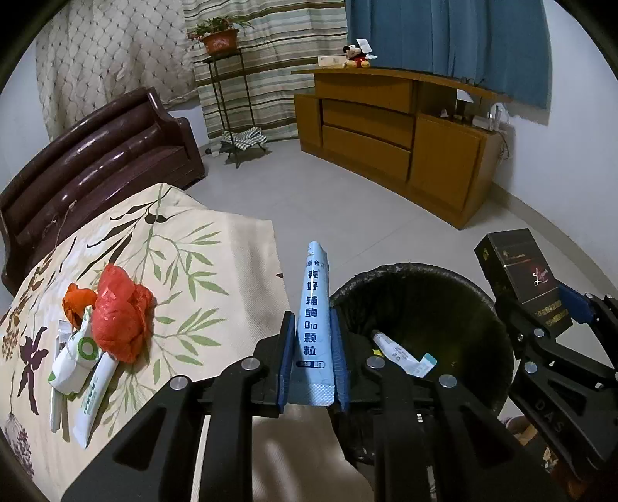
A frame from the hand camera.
Compute the norm of the vector from the bin @ column 425, row 309 to the blue sachet @ column 315, row 309. I need it in centimetres. Number only. 25.5
Compute the norm of the vector from the spot at pixel column 150, row 114 to the spot at pixel column 243, row 241. I need it in centimetres. Number only. 223.1
Compute the norm of the vector from the spot at pixel column 449, row 227 to the spot at pixel column 215, row 231. I need it in centimetres. Number only. 114.4
Compute the norm of the vector from the spot at pixel column 358, row 94 to the spot at pixel column 391, row 306. I need it in centimetres. Number only. 114.9
The blue sachet @ column 315, row 309 and the bin @ column 425, row 309: which is further from the camera? bin
